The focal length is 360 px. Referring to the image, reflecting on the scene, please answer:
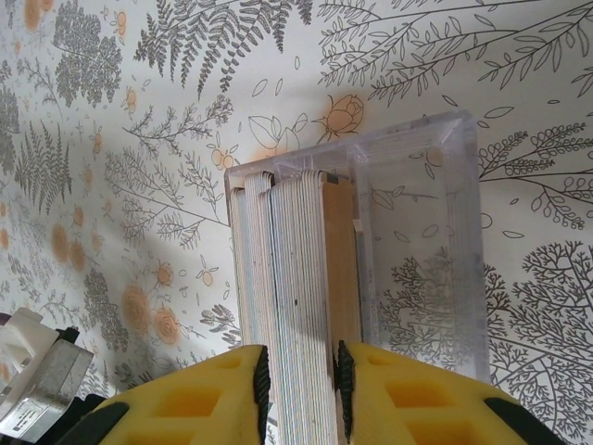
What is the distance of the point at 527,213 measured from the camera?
5.00 inches

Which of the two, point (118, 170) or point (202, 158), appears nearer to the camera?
point (202, 158)

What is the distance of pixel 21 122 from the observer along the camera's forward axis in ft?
1.325

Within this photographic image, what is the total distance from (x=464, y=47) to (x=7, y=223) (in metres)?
0.549

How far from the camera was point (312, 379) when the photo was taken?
0.362 ft

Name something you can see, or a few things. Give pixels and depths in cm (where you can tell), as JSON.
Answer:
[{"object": "clear plastic case", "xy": [422, 233]}, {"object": "credit cards", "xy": [296, 269], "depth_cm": 11.3}]

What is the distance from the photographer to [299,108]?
181 mm

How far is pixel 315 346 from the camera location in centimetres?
10.9

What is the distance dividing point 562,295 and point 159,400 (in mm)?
130

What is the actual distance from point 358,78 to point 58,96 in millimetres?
321

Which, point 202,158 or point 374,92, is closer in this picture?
point 374,92

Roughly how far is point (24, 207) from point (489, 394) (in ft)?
1.666

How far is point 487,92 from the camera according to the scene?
0.131 metres

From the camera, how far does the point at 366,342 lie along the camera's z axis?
16.8 cm

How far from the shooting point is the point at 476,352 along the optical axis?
0.141 m

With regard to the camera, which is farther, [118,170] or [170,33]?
[118,170]

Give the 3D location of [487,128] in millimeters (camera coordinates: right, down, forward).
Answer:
(70, -35, 132)

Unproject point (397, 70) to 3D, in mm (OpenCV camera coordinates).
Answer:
(41, -63, 151)
